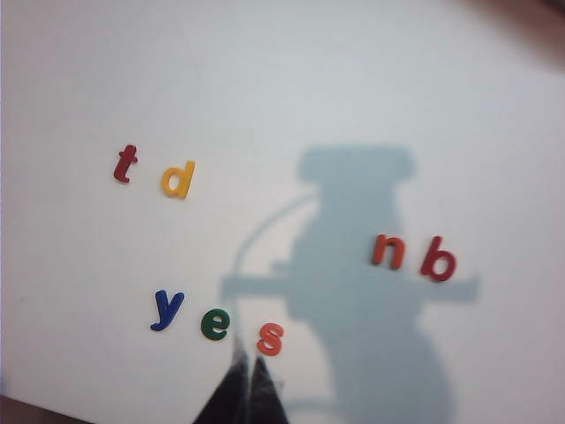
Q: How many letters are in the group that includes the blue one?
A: Three letters
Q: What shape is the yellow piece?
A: It is shaped like a lowercase letter d.
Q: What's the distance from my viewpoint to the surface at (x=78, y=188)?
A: 347 millimetres
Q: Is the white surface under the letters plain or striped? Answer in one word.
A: Plain
